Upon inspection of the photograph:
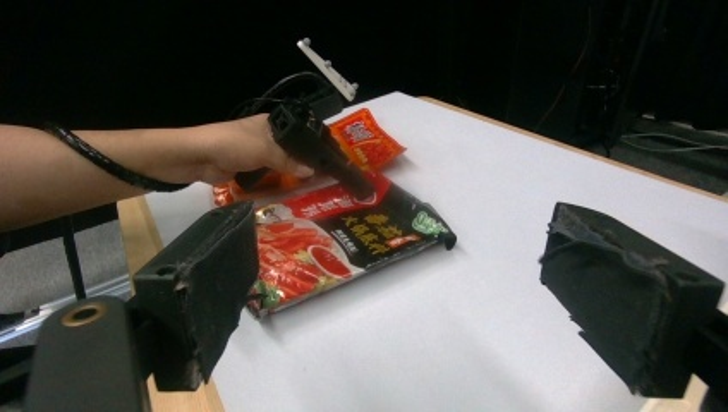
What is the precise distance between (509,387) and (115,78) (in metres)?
1.182

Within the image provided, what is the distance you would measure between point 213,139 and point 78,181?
4.87 inches

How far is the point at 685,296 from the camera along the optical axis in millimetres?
61

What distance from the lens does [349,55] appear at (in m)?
1.398

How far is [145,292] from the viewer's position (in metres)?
0.063

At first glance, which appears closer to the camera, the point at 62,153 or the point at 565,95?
the point at 62,153

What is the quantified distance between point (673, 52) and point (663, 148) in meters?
0.467

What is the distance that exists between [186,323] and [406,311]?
0.859 feet

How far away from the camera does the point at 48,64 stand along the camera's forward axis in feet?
3.036

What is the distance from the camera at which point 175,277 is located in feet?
0.206

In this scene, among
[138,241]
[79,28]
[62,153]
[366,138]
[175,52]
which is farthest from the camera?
[175,52]

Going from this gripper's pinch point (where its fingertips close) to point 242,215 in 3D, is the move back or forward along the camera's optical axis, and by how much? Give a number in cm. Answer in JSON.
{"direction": "back", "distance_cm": 2.5}

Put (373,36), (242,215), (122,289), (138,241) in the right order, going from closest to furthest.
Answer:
1. (242,215)
2. (138,241)
3. (122,289)
4. (373,36)

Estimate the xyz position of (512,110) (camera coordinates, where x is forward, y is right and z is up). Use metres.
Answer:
(1.579, 0.633, 0.402)

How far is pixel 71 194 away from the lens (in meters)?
0.340

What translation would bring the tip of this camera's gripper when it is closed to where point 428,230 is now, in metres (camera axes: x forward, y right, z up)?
(0.245, 0.054, -0.018)

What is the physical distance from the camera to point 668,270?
6.4 centimetres

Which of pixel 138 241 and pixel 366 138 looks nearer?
pixel 138 241

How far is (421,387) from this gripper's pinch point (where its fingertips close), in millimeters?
188

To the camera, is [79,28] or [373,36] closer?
[79,28]

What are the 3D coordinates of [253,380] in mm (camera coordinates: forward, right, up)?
(270, -80, -127)

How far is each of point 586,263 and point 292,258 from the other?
267 mm

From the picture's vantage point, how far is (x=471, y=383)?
0.832 ft

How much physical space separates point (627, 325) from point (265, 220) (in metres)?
0.345

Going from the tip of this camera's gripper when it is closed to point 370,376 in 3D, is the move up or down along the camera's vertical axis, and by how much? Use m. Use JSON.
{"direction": "down", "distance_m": 0.115}

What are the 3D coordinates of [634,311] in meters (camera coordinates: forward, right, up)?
(0.069, 0.051, -0.020)

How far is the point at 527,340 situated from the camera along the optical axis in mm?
276
